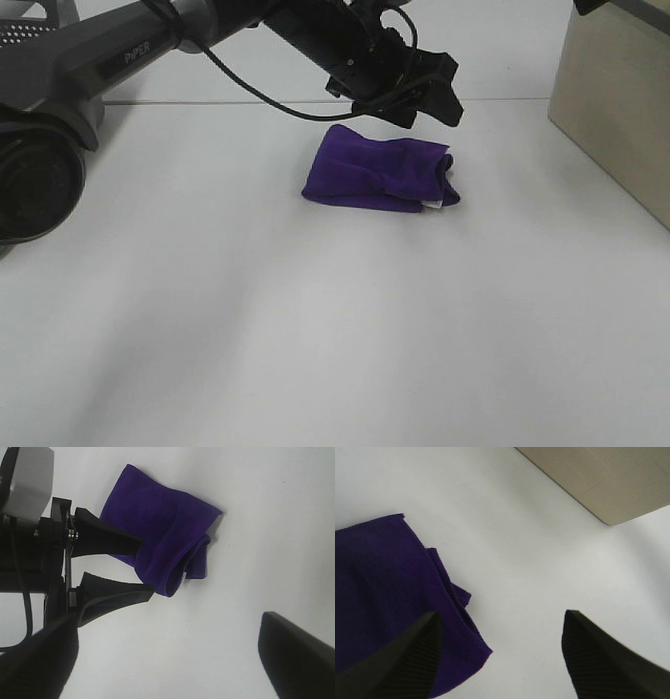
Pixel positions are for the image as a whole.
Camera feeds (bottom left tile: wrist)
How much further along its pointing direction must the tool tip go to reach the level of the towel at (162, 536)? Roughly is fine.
~28 centimetres

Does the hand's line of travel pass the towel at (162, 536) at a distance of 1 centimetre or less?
No

